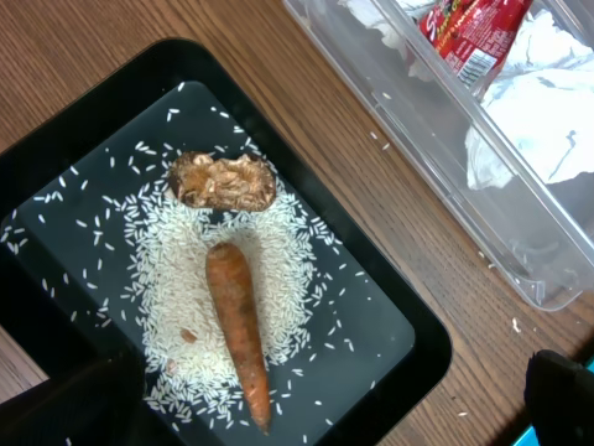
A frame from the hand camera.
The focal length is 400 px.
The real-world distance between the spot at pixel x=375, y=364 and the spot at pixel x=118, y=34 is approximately 29 cm.
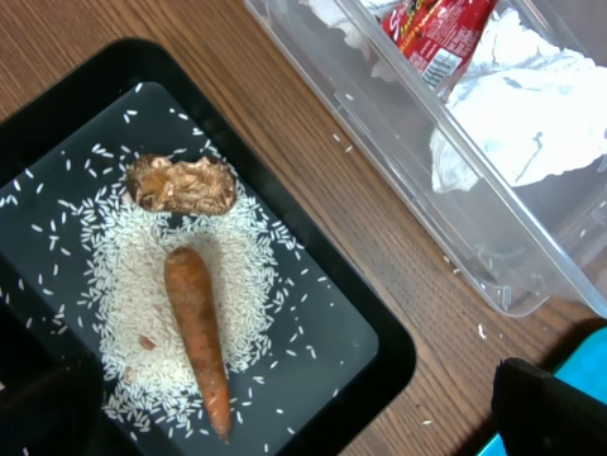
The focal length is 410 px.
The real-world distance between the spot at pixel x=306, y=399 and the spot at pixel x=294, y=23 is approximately 26 cm.
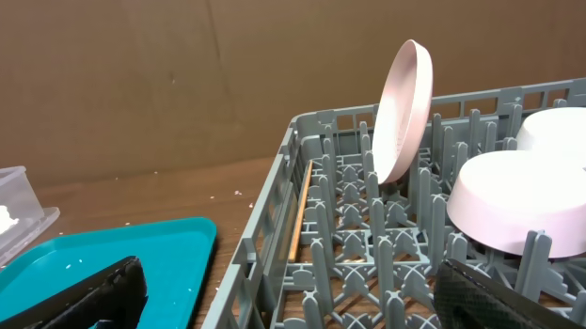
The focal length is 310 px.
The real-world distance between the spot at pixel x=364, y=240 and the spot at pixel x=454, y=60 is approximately 40 cm.
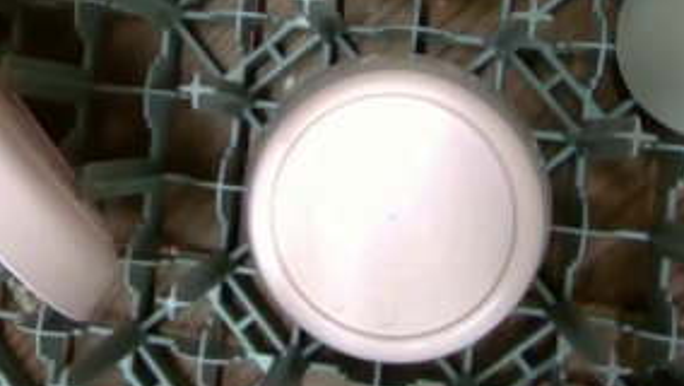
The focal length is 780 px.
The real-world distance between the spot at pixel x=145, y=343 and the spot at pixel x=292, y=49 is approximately 15 cm.
